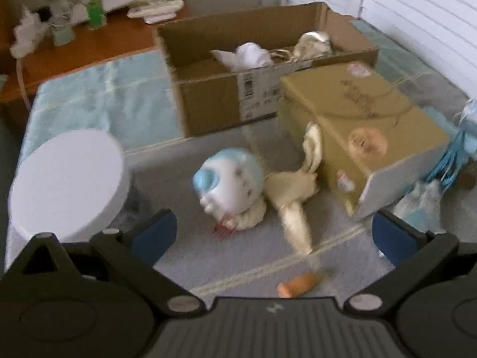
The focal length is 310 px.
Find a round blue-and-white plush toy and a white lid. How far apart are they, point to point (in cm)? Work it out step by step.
Round blue-and-white plush toy: pixel (228, 183), depth ≈ 19.8 cm
White lid: pixel (71, 185), depth ≈ 16.9 cm
Offset across the image ≈ 10.2 cm
Depth offset = 19.8 - 16.9 = 2.9 cm
Distance = √(offset across the image² + depth offset²) = √(10.2² + 2.9²) = 10.6 cm
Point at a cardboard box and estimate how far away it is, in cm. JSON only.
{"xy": [212, 99], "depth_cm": 27.5}
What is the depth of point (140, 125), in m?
0.312
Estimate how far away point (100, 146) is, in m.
0.194
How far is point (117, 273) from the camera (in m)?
0.069
